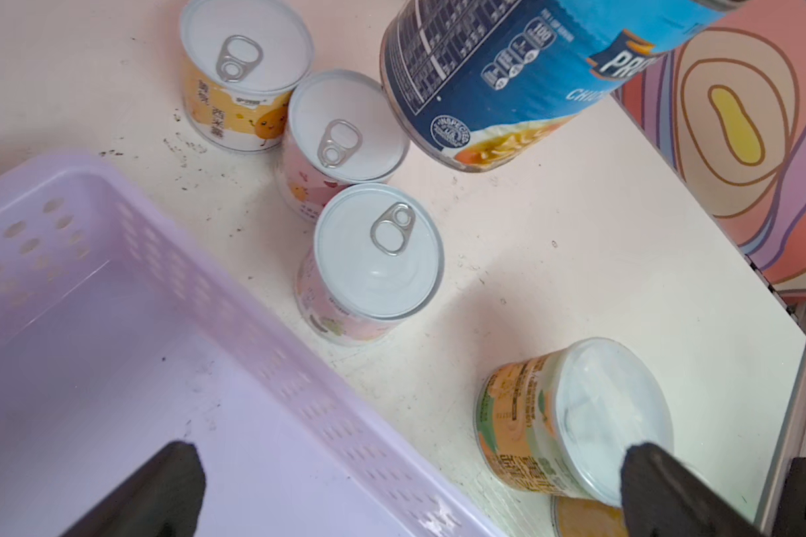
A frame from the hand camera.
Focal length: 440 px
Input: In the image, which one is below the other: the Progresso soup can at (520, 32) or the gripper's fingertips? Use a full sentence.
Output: In the image, the gripper's fingertips are below the Progresso soup can at (520, 32).
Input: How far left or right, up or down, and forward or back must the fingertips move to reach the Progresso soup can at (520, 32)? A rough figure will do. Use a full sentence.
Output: In the end effector's own frame, reaching the Progresso soup can at (520, 32) takes a move of 36 mm to the right, 73 mm up and 91 mm forward.
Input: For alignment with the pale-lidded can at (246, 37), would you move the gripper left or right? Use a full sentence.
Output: To reach the pale-lidded can at (246, 37), the hand has to go left.
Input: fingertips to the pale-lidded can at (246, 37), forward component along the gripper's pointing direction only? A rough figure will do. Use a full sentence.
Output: The remaining forward travel before the fingers are even with the pale-lidded can at (246, 37) is 214 mm.
